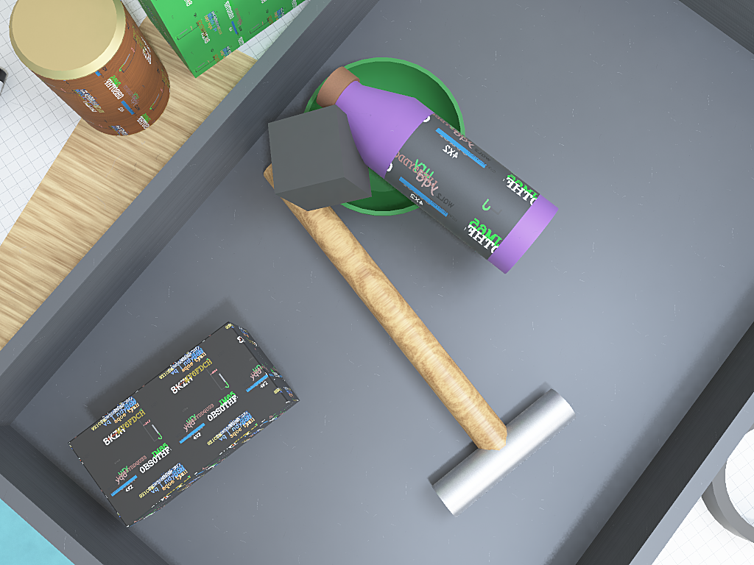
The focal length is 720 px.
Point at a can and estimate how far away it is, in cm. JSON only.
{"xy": [93, 61], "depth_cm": 44.9}
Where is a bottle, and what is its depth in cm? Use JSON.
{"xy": [440, 170], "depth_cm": 44.6}
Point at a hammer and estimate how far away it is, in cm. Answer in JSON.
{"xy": [439, 370], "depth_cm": 50.2}
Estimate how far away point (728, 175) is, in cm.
55.1
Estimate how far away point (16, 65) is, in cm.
56.7
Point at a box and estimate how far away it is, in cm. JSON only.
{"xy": [182, 423], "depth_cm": 45.4}
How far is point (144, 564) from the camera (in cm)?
47.9
